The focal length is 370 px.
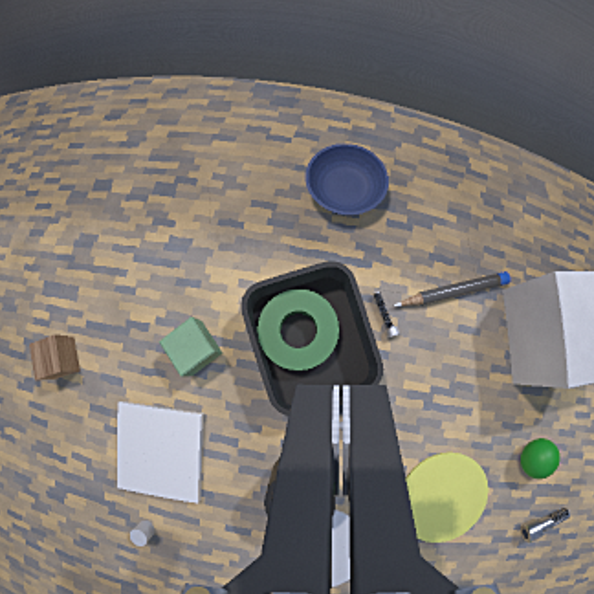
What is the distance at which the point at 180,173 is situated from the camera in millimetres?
367

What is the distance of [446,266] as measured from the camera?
0.346 metres

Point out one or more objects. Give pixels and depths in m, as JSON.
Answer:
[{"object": "coaster", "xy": [446, 495], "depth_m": 0.302}, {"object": "bowl", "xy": [347, 178], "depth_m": 0.359}, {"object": "tray", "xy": [303, 330], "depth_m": 0.333}, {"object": "marker", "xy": [457, 290], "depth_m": 0.329}, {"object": "bolt", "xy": [384, 312], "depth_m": 0.329}, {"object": "tile", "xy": [160, 451], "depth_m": 0.309}]

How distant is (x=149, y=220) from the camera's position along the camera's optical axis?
358mm

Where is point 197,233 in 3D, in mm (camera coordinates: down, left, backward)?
(-63, 98, -355)

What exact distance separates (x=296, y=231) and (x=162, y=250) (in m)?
0.132

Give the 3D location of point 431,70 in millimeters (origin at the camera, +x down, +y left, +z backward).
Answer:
(-312, -165, -418)

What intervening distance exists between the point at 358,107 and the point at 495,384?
332 millimetres

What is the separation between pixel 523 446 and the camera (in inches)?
12.28

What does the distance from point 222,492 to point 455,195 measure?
37.9 cm

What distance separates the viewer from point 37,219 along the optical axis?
14.35 inches

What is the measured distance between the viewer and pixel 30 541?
298mm

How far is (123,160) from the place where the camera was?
0.373 metres

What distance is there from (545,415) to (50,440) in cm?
53.4

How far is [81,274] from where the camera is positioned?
351 mm
